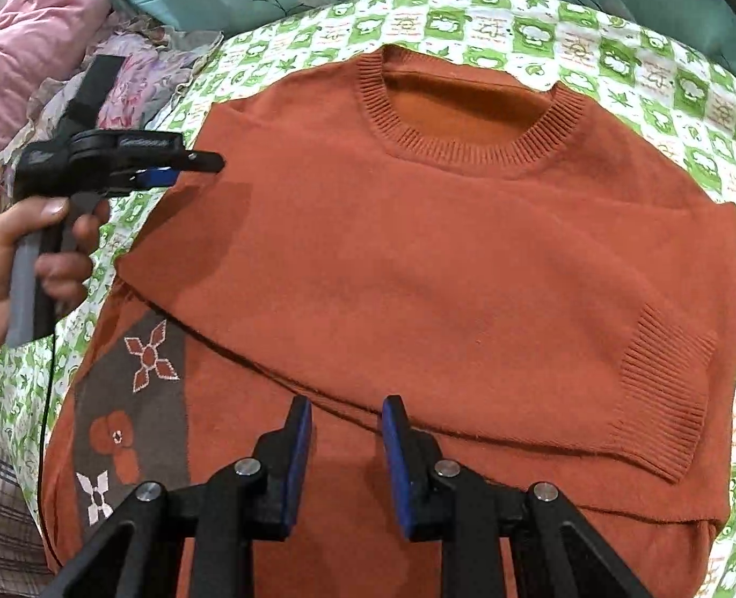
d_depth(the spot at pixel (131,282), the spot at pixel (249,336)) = 0.036 meters
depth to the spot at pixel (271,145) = 0.241 meters
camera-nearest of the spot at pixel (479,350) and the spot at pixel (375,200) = The spot at pixel (479,350)
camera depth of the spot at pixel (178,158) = 0.194 meters
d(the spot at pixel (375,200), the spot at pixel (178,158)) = 0.145 meters
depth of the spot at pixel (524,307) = 0.149 meters
